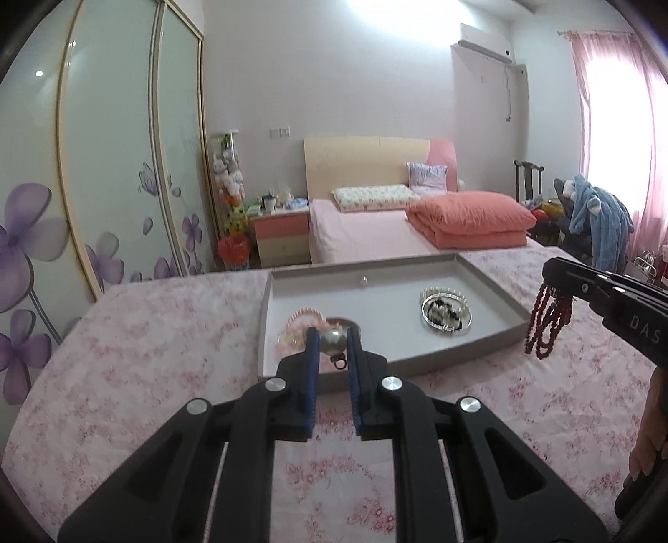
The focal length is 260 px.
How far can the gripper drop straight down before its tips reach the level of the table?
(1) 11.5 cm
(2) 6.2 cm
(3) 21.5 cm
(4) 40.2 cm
1
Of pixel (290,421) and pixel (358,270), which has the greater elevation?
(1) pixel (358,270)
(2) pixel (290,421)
2
